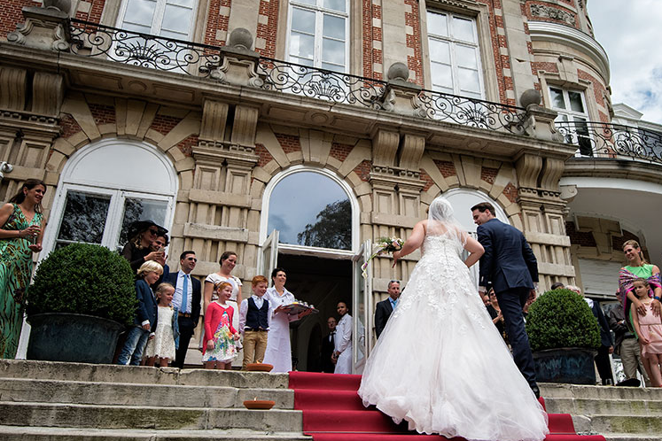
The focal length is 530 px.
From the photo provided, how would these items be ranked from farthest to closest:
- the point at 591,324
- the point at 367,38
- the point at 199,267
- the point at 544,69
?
the point at 544,69 > the point at 367,38 > the point at 199,267 > the point at 591,324

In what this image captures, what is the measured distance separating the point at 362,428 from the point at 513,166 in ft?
25.8

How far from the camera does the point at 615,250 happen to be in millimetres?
12663

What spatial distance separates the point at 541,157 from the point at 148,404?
8.78 m

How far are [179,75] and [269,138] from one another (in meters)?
1.78

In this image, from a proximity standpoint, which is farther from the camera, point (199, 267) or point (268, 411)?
point (199, 267)

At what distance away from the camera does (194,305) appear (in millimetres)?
6821

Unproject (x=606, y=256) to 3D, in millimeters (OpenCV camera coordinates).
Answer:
(6787, 881, 12553)

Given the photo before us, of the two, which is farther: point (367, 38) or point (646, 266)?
point (367, 38)

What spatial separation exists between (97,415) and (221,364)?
102 inches

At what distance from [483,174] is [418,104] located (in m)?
1.89

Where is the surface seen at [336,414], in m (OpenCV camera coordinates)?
(0.05, 1.42, 3.95)

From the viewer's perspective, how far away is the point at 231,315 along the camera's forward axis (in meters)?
6.30

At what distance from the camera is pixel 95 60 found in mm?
8616

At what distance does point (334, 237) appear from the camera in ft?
31.0

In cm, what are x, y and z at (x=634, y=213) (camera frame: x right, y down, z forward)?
(723, -16, 1204)

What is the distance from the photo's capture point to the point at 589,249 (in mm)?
12546

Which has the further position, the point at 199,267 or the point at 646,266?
the point at 199,267

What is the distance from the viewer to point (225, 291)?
6.27 meters

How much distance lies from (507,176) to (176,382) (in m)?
7.96

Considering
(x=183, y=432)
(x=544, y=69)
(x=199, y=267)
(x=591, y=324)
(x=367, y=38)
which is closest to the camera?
(x=183, y=432)

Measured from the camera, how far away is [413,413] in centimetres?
375

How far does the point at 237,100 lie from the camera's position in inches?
357
